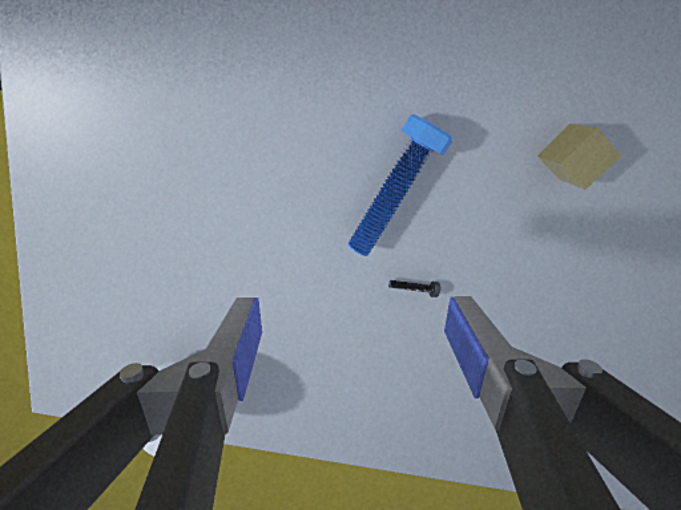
(1) Out of the block @ <579, 156> and point <75, 268>, which one is the farther away?
Solution: point <75, 268>
(2) Not the pixel distance, the real one: how far is the bolt @ <399, 181> from the block @ <579, 156>? Give it in centimetres.
Solution: 9.7 cm
(3) Can you measure point <125, 43> to point <35, 327>? Give it in centimetres.
Solution: 21.1 cm
(4) Need to know if the bolt @ <399, 181> is further from the camera than point <35, 327>.
Solution: no
(5) what depth is point <57, 118> at
Give it in centimetres.
Solution: 19.5 cm
